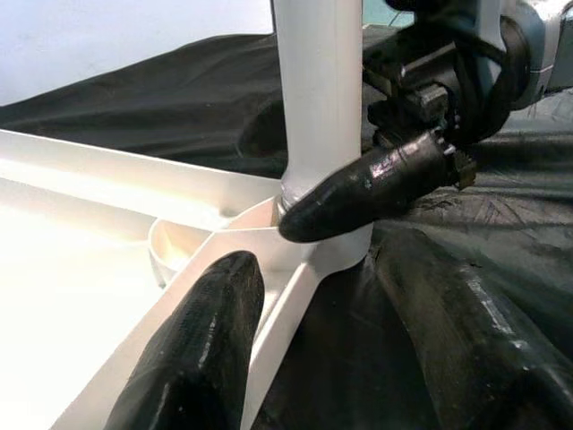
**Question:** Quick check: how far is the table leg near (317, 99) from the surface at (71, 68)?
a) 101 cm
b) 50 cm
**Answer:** b

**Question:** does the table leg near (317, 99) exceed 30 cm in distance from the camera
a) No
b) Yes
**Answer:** a

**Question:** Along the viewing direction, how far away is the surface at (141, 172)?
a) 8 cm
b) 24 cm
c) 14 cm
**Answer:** b

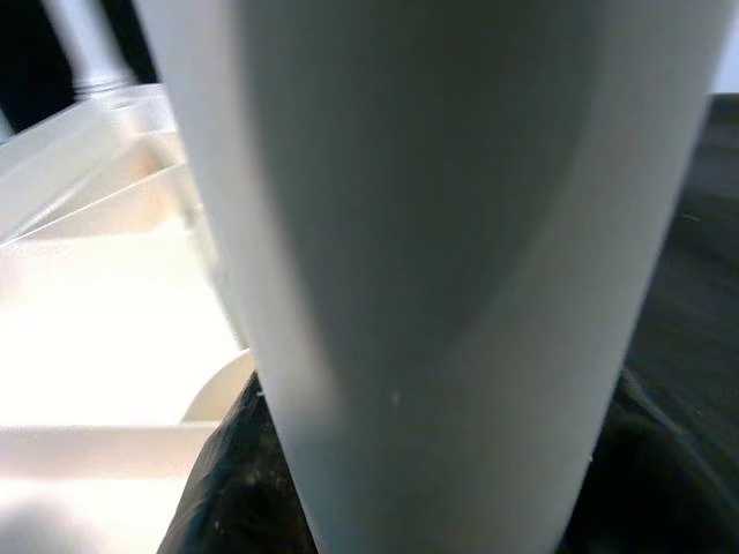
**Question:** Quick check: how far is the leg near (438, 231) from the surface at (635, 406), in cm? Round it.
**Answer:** 4 cm

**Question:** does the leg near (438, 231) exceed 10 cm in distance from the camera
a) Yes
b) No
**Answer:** b

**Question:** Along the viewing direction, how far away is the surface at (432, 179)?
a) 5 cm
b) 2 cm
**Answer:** a

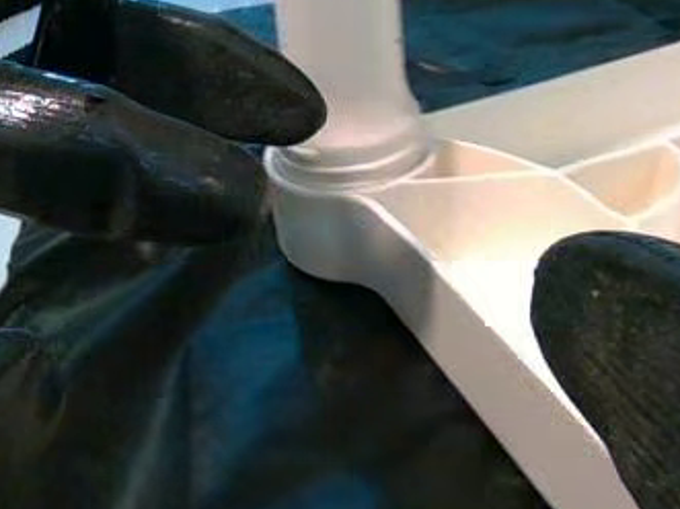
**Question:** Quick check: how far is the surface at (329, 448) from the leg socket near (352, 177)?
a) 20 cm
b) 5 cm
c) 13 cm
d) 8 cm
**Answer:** d

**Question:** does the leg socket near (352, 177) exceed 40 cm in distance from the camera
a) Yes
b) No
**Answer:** b

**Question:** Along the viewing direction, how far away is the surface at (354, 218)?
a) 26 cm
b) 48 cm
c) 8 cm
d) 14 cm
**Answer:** a

